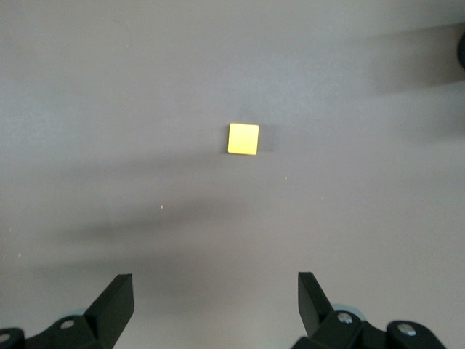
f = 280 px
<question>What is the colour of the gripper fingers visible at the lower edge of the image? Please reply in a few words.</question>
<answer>They are black.</answer>
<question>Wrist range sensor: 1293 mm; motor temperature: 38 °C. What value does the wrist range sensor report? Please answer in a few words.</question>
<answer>1293 mm</answer>
<question>How far ahead of your fingertips is the yellow block seen at x=243, y=139, counting only the way the gripper faces? Answer in mm.</question>
<answer>325 mm</answer>
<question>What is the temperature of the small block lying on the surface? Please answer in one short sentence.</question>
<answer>The temperature of the block cannot be determined from the photo.</answer>
<question>how far left or right do the fingers have to go to be in line with the yellow block seen at x=243, y=139
Answer in mm.</question>
<answer>29 mm right</answer>
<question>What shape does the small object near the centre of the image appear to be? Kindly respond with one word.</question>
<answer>Square</answer>
